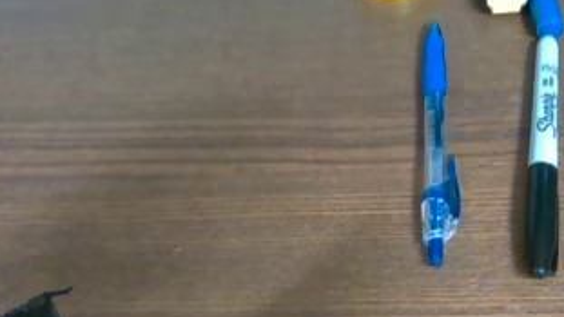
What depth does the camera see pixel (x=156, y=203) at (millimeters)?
around 277 mm
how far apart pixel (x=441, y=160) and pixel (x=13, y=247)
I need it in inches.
around 7.5 in
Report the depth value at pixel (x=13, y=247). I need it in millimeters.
around 277 mm
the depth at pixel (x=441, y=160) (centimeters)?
around 25.4 cm
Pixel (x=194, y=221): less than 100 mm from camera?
no
